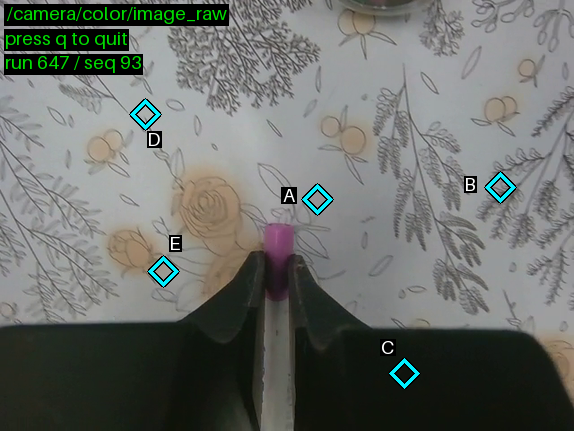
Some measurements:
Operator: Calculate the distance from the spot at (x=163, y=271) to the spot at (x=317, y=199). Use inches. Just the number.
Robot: 2.9
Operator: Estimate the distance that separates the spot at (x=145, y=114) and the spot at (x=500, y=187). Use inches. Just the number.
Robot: 6.0
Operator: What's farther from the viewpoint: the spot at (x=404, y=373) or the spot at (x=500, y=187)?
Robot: spot at (x=500, y=187)
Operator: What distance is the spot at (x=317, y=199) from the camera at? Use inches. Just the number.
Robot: 5.9
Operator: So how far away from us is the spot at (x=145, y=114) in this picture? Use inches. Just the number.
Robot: 5.7
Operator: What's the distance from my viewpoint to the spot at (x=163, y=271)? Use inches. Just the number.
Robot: 6.1
